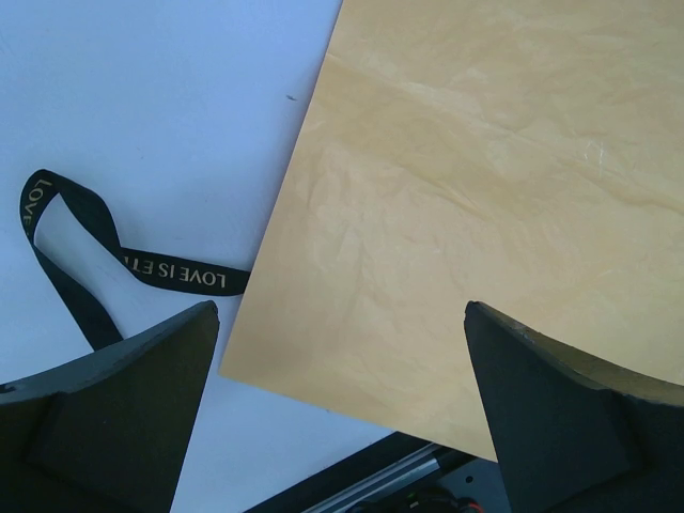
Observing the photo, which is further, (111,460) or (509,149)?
(509,149)

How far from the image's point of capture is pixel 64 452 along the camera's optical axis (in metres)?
0.069

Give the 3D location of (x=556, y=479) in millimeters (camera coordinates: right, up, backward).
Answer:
(44, -45, -86)

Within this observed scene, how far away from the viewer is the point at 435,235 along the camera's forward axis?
317mm

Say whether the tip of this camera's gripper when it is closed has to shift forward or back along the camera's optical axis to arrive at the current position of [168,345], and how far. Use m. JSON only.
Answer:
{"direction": "back", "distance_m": 0.041}

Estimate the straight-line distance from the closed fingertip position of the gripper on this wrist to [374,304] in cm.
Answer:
17.1

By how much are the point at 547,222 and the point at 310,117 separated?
200 millimetres

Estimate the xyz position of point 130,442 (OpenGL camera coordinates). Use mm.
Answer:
(-46, -39, -90)

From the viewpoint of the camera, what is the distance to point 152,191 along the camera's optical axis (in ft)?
0.974

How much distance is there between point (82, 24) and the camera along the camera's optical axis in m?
0.279

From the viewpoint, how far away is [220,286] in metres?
0.306

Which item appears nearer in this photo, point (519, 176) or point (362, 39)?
point (362, 39)

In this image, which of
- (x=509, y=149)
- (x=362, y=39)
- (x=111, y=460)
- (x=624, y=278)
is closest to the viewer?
(x=111, y=460)

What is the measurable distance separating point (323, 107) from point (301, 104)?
1.6 cm

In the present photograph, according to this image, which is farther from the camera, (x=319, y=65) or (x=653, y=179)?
(x=653, y=179)

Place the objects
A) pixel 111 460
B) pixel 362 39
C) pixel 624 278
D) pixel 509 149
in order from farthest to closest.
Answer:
pixel 624 278, pixel 509 149, pixel 362 39, pixel 111 460

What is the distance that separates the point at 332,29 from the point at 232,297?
0.206 metres

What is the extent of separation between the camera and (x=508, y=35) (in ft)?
1.009

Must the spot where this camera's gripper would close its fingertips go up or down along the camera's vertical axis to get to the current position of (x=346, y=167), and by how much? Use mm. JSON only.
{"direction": "up", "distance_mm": 86}

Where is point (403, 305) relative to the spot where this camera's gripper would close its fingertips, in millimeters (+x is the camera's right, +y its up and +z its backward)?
(47, -15, -171)

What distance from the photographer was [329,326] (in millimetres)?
317

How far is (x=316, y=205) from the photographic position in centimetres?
30.4

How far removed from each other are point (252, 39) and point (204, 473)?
0.328 m

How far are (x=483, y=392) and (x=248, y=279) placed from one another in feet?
0.696

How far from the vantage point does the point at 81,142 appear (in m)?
0.288

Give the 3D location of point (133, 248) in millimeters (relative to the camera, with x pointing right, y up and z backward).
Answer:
(-152, 11, -300)

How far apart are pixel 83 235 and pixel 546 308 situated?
1.165ft
